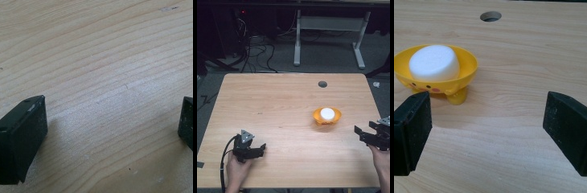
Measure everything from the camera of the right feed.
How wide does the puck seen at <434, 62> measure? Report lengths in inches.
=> I'd estimate 2.5 in.
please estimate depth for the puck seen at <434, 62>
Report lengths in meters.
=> It's roughly 0.222 m from the lens.
